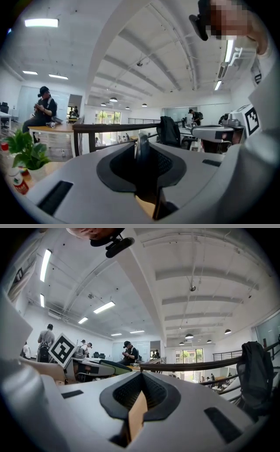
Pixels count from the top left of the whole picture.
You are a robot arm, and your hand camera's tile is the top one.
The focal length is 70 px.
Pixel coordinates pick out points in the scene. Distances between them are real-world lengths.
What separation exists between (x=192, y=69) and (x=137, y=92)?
4959 millimetres

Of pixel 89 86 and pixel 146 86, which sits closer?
pixel 89 86

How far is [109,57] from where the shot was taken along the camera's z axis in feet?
8.267

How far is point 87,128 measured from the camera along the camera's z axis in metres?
0.488

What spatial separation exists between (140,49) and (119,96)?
536.5cm

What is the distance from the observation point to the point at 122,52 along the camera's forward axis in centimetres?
228.3

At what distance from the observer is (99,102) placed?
6.465 meters

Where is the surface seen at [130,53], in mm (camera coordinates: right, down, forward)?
(-407, -2504, 2323)

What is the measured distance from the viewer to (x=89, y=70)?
4.003ft

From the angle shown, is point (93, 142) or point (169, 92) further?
point (169, 92)

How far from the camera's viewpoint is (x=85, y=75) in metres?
3.432

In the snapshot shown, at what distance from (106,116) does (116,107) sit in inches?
55.18

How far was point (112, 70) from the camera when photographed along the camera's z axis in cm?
338.3

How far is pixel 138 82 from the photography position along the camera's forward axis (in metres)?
4.940

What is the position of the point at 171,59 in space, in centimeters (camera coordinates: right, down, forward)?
(144.8, -234.1, 241.6)

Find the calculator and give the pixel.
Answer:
(142, 148)

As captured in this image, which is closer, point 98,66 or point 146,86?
point 98,66

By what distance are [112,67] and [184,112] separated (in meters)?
6.918
